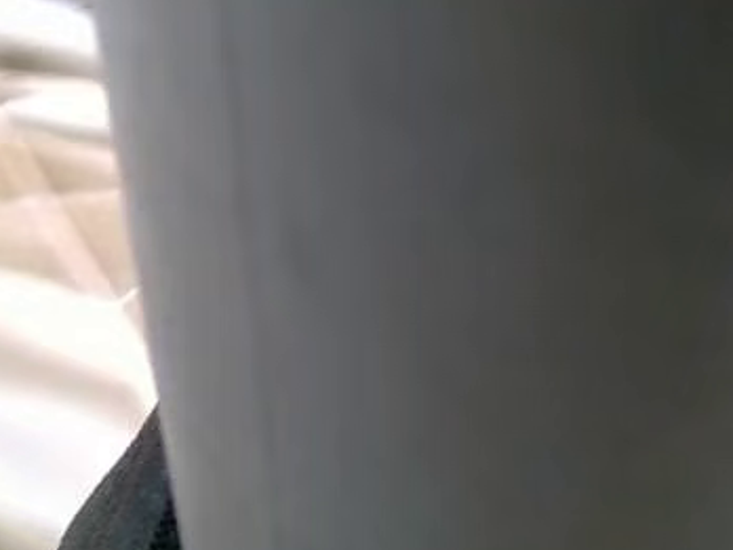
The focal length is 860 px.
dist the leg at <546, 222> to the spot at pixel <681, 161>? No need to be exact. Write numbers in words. Nine millimetres.
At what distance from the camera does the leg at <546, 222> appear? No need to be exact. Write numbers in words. Fifty-two millimetres.
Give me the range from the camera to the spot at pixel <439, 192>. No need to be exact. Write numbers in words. Fifty-two millimetres.
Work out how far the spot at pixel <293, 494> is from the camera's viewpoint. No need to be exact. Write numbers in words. Sixty-two millimetres.
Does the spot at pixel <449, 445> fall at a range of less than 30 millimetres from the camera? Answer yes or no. No.
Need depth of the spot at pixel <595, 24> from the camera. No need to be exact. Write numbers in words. Forty-eight millimetres.
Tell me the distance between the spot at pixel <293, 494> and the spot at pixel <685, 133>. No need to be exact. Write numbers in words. Thirty-six millimetres.
